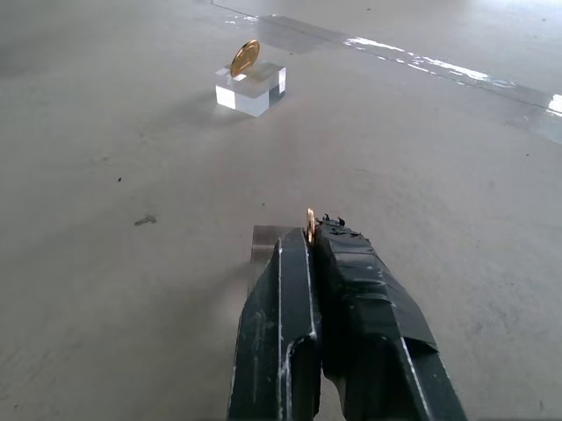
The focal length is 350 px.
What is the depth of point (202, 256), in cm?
13.3
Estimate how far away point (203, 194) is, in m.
0.159
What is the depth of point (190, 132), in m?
0.194
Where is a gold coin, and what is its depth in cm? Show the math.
Location: (247, 56)
Edges: (230, 72), (259, 43)
Apparent size = sqrt((259 - 230)^2 + (72 - 43)^2) = 41 px
True size ≈ 2.4 cm
Depth = focal length * true size / apparent size = 350 * 2.4 / 41 = 20.5 cm
